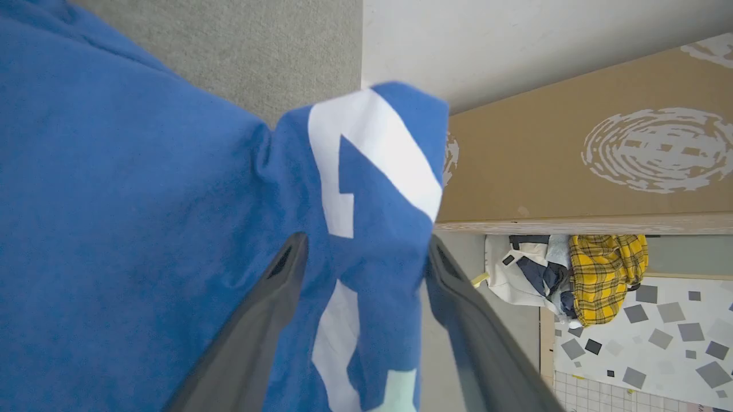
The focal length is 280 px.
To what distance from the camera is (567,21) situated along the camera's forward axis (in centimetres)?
35.6

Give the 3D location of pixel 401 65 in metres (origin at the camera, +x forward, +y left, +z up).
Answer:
(0.454, -0.056, 0.261)

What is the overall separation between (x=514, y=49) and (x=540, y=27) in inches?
1.65

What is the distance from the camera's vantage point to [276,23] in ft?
0.513

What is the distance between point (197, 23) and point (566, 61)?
0.510m

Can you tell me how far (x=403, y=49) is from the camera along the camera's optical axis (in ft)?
1.396

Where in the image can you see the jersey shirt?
(144, 201)

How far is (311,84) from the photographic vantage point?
17.0cm

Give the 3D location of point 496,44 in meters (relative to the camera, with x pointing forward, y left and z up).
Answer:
(0.403, -0.188, 0.264)

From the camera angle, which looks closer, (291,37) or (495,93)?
(291,37)

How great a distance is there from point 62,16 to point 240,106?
66 mm

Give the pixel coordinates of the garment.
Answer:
(115, 201)

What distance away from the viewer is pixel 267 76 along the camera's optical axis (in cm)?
14.9

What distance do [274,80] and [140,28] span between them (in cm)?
5.9

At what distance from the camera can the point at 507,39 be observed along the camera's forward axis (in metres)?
0.392

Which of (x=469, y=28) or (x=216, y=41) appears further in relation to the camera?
(x=469, y=28)

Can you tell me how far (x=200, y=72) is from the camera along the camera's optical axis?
124 mm

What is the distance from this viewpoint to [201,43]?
0.414ft

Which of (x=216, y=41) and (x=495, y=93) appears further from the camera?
(x=495, y=93)
